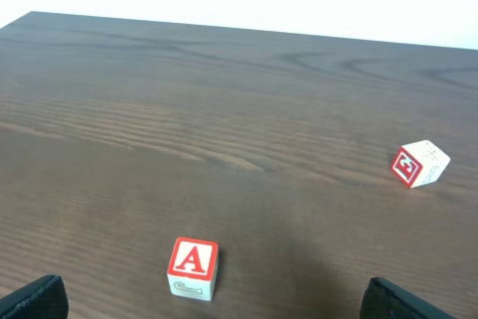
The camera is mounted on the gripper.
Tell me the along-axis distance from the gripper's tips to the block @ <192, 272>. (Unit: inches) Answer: 3.7in
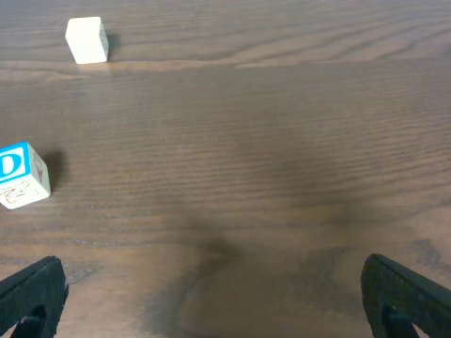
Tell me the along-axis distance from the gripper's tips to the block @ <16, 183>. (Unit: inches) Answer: 3.9in
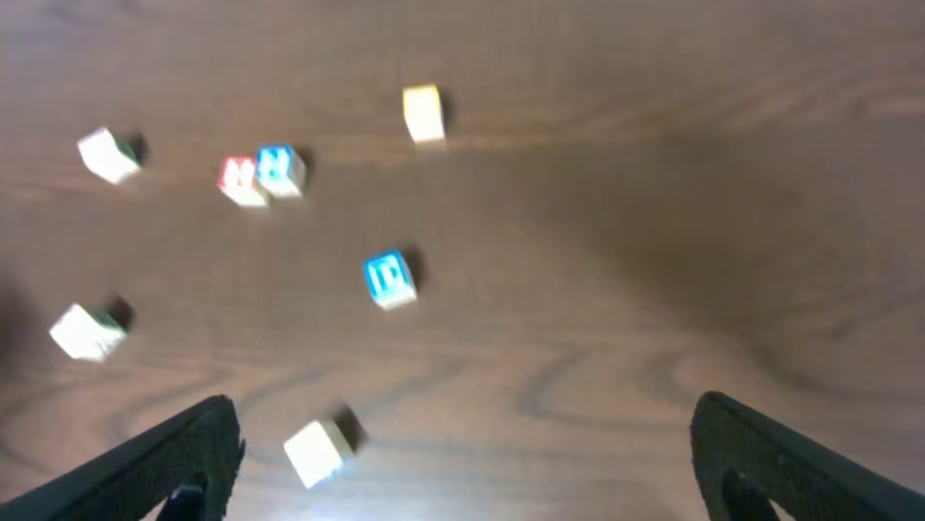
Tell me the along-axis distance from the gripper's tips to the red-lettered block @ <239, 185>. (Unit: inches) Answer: 12.3in
